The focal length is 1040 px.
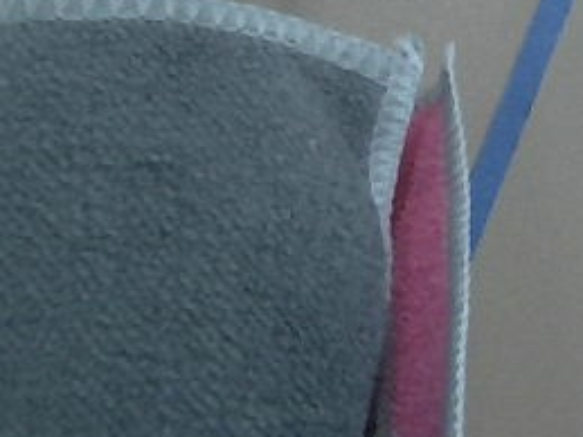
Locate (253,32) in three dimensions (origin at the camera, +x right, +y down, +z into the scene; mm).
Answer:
(-7, -31, 176)

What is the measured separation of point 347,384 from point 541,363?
111 mm

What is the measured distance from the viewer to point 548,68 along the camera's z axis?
277 millimetres

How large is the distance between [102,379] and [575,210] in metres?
0.159

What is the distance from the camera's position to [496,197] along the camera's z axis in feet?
0.871

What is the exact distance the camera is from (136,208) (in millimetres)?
166

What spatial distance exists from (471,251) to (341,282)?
94mm

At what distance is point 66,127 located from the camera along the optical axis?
16.7cm

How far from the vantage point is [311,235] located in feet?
0.568

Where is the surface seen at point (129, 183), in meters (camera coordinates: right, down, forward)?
(-0.025, -0.006, 0.166)

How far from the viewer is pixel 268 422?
0.165m

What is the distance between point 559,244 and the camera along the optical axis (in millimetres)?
276

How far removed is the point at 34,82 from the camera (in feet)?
0.553

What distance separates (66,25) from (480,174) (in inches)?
5.10

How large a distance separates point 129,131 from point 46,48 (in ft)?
0.064

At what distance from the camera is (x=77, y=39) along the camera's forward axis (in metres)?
0.170

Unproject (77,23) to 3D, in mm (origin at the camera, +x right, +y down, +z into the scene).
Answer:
(-35, -32, 170)
